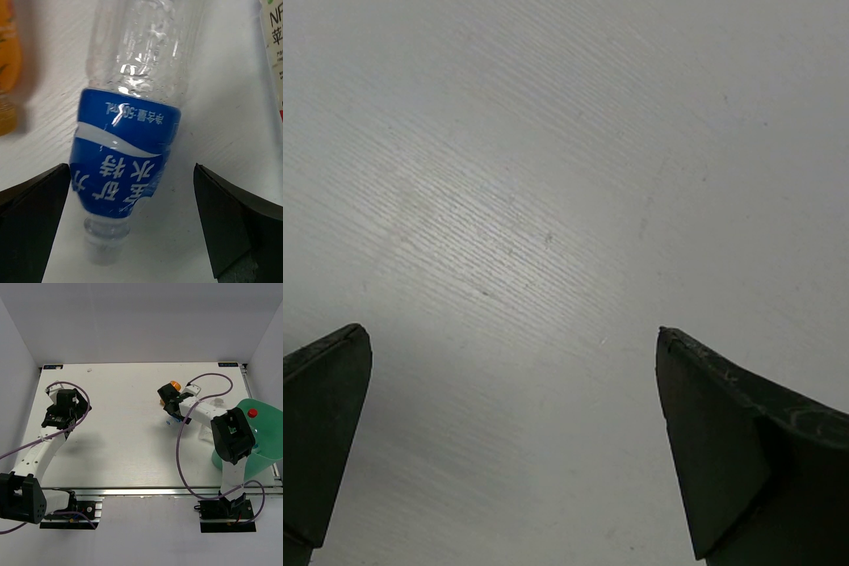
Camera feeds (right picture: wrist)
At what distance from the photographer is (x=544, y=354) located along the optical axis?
31.2 cm

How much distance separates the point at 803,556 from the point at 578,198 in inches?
10.39

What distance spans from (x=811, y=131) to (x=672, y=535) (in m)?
0.303

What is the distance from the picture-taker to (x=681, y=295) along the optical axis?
1.140 ft

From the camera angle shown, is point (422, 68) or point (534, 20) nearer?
point (422, 68)

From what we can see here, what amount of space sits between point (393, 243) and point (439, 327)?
2.11 inches

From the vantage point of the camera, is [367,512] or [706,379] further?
[367,512]

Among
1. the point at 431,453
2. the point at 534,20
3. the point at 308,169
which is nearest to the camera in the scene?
the point at 308,169

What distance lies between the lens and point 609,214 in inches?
12.93

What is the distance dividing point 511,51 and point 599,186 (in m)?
0.097

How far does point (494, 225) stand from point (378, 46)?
0.118 m

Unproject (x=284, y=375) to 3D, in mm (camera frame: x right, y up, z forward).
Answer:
(-56, -19, 99)

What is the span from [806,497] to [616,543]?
11.48 inches

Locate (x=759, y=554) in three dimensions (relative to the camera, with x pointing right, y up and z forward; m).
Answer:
(0.031, -0.044, 0.085)

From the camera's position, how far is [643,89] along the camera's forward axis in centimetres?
33.8

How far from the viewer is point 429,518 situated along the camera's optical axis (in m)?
0.285

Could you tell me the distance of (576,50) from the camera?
32.1 centimetres

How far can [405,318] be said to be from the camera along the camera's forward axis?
0.281 metres

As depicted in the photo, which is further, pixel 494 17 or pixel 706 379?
pixel 494 17

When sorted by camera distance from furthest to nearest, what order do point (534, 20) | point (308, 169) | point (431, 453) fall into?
point (534, 20) > point (431, 453) > point (308, 169)

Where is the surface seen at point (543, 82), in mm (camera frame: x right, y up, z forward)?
(-14, 123, 313)

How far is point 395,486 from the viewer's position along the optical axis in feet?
0.914

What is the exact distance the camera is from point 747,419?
87 millimetres
